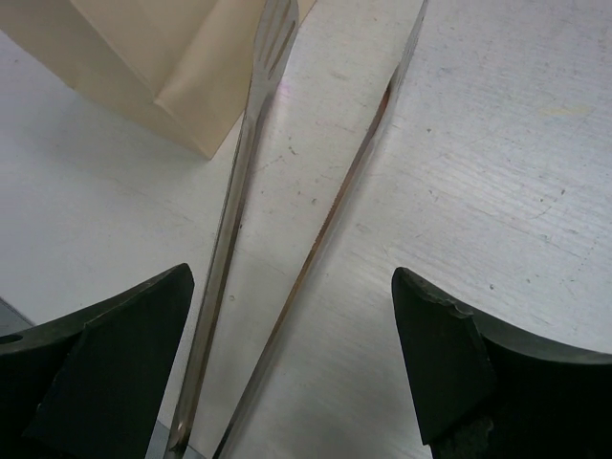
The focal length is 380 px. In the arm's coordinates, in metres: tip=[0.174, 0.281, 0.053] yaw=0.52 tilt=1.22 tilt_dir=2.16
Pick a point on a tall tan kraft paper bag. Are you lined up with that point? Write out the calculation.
Tall tan kraft paper bag: at (166, 62)
Where the gripper would land, going straight down: (309, 293)
Gap right in the image ≈ -0.051 m
Gap up in the image ≈ 0.092 m
Image right, in the arm's axes = (cos(yaw), sin(yaw)) = (cos(0.52), sin(0.52)) = (0.868, 0.497)
Image up, in the arm's axes = (-sin(yaw), cos(yaw)) = (-0.497, 0.868)
Move = gap right × image right + gap up × image up = -0.051 × (0.868, 0.497) + 0.092 × (-0.497, 0.868) = (-0.090, 0.055) m
Target = tip + move = (0.174, 0.281) + (-0.090, 0.055) = (0.084, 0.336) m
Distance to move = √((-0.090)² + 0.055²) = 0.105 m
Lined up (within 0.02 m)? 0.105 ≥ 0.02, so no
